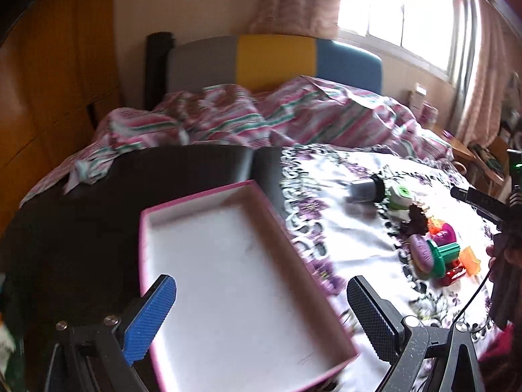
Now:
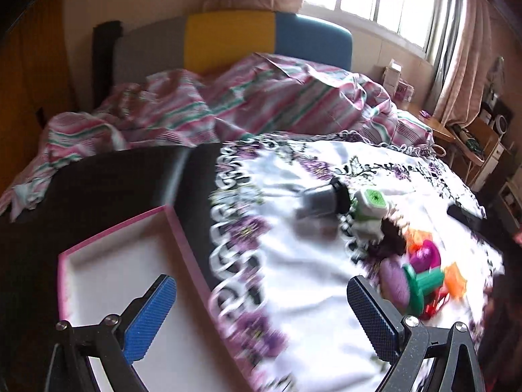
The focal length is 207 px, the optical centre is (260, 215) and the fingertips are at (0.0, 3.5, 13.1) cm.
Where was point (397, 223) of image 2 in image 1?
[420, 207]
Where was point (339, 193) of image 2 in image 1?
[378, 185]
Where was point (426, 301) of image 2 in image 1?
[447, 268]
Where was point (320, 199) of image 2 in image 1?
[364, 188]
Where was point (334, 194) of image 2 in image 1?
[374, 185]
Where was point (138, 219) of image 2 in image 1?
[223, 190]
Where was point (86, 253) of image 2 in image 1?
[167, 214]
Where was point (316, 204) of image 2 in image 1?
[361, 192]
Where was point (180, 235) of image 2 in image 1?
[268, 201]
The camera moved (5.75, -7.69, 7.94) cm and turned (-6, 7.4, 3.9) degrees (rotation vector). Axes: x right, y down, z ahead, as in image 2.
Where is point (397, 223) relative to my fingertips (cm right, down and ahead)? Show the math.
Match in image 1: (420, 207)
Lens distortion: too large to triangulate
Depth ≈ 24.1 cm
Right of the camera ≈ 19.0 cm
Down from the camera ≈ 1.1 cm
From the fingertips = (right, down, depth) − fingertips = (19.0, 1.1, 24.1) − (0.0, 3.5, 13.1) = (19.0, -2.4, 11.0) cm
Would the fingertips close on that exact spot? no
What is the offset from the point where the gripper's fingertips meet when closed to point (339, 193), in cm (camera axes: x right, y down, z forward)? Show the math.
Match in image 1: (378, 185)
Lens distortion: too large to triangulate
Depth ≈ 27.6 cm
Right of the camera ≈ 11.2 cm
Down from the camera ≈ -3.1 cm
From the fingertips = (right, down, depth) − fingertips = (11.2, -3.1, 27.6) − (0.0, 3.5, 13.1) = (11.2, -6.6, 14.5) cm
Would the fingertips close on that exact spot? no
